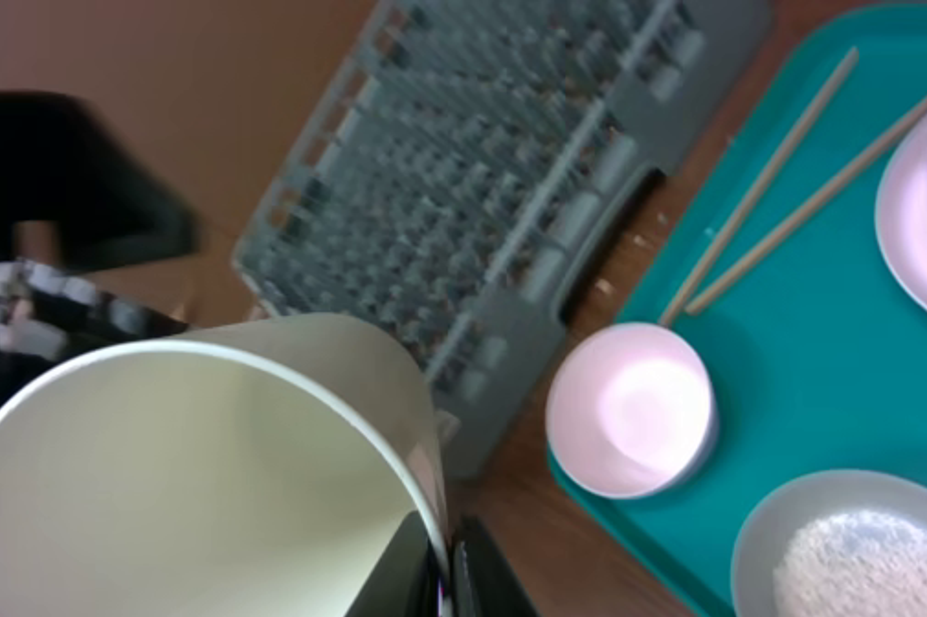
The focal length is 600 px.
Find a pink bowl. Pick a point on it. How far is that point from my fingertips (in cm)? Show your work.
Where the fingertips would meet: pixel (441, 547), depth ≈ 9.5 cm
Pink bowl: pixel (628, 406), depth ≈ 42.2 cm
Forward = object depth − fingertip depth = 42.2 − 9.5 = 32.7 cm
Right of the fingertips ≈ 13.2 cm
Down from the fingertips ≈ 2.1 cm
Total distance = √(forward² + right² + down²) = √(32.7² + 13.2² + 2.1²) = 35.3 cm
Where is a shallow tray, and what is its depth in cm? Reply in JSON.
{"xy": [854, 384], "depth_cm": 35.2}
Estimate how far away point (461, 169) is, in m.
0.673
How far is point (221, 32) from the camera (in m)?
0.750
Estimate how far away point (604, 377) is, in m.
0.432
